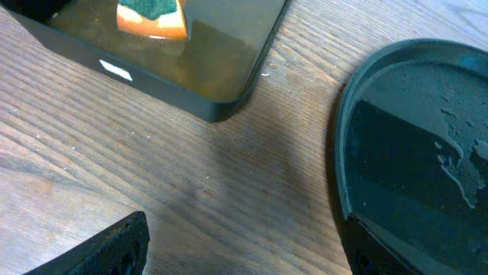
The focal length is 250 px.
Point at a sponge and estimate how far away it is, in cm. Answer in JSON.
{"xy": [151, 18], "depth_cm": 20.4}
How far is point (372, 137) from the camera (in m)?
0.230
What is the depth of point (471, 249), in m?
0.207
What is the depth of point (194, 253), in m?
0.162
